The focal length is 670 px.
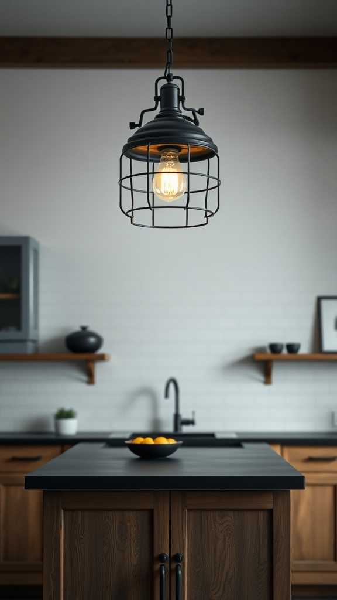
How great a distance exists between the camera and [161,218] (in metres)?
4.84

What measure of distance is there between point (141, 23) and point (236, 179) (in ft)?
4.11

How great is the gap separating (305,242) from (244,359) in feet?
3.10

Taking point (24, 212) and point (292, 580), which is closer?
point (292, 580)

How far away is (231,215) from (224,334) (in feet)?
2.82

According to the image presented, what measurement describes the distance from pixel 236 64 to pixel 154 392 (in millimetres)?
2424

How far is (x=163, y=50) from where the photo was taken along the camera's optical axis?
481 cm

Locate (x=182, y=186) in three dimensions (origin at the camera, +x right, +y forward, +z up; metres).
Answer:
(0.05, 2.35, 0.40)

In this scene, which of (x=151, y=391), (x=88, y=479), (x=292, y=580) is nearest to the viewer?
(x=88, y=479)

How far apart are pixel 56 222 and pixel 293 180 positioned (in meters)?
1.74

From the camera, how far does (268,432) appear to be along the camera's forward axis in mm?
4672

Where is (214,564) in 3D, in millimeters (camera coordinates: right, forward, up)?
(173, 2525, -995)

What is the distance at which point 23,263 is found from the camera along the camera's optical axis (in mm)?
4480

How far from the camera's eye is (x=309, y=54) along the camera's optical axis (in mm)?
4793

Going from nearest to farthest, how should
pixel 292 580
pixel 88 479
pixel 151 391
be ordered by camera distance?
pixel 88 479 → pixel 292 580 → pixel 151 391

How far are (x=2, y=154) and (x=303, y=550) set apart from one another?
3.37 metres

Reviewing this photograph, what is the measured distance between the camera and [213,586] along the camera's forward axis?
2.52 m

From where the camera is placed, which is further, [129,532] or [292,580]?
[292,580]

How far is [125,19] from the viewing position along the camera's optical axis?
180 inches

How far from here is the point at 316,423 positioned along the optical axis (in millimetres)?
4711

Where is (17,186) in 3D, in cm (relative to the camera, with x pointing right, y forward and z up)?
(-109, 486, 82)

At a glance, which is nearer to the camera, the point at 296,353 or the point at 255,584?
the point at 255,584

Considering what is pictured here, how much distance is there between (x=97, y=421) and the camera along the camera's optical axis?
4742mm
